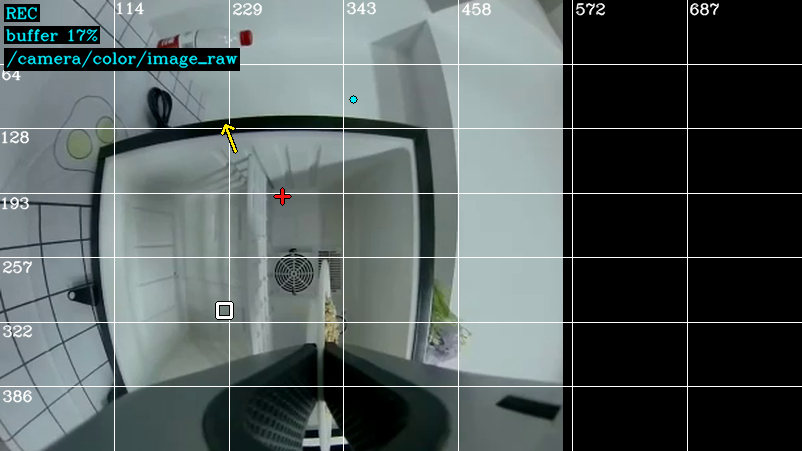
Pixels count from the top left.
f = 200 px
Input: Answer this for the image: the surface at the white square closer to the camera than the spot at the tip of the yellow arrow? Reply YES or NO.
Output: NO
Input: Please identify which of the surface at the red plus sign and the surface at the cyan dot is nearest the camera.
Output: surface at the red plus sign
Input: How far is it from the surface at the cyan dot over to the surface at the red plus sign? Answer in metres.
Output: 0.422
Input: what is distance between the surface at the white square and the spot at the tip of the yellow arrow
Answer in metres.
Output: 0.360
